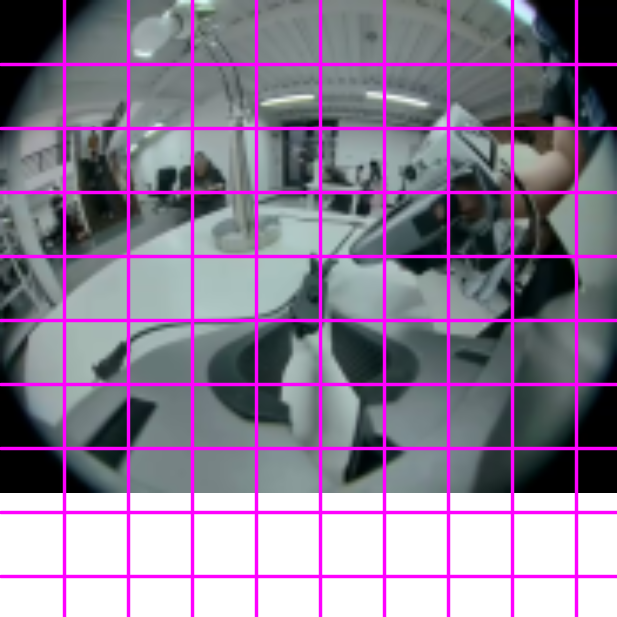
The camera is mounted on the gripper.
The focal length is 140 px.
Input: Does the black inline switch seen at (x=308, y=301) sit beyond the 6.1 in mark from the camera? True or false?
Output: false
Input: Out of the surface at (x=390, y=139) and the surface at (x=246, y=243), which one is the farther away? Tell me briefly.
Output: I think the surface at (x=390, y=139).
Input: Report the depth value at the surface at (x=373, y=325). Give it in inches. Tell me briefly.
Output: Approximately 3.4 in.
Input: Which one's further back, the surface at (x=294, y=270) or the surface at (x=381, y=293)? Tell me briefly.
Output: My answer is the surface at (x=294, y=270).
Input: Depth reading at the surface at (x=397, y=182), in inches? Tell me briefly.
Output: Approximately 158.5 in.
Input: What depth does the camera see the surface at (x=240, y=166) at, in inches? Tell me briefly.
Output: The depth is 9.2 in.
